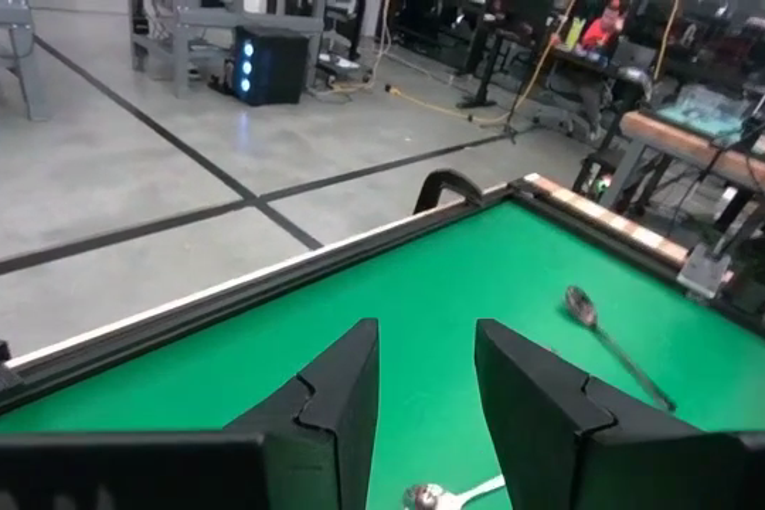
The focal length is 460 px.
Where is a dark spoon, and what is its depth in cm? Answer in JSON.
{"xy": [581, 306], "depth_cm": 53.5}
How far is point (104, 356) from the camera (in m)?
0.328
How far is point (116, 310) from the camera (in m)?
1.437
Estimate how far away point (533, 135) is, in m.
4.153
